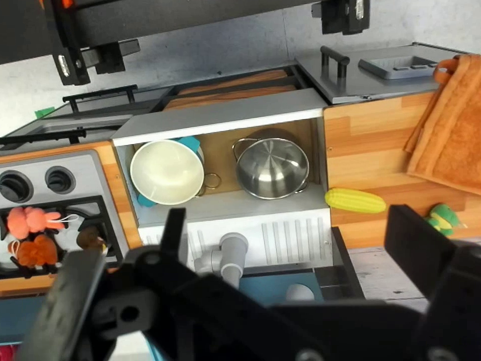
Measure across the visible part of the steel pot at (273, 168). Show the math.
Physical size ≈ 12.0 cm
Edge pixels: (236, 169), (307, 158)
Apparent size = √((307 − 236)² + (169 − 158)²) = 72 px
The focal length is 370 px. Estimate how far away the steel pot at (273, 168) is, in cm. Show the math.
Depth = focal length × physical size / apparent size = 370 × 12.0 / 72 = 61.7 cm
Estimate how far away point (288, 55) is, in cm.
104.6
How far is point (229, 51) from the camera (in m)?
1.053
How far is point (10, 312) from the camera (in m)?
0.637
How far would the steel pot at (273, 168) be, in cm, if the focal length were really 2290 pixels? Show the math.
Depth = focal length × physical size / apparent size = 2290 × 12.0 / 72 = 381.7 cm
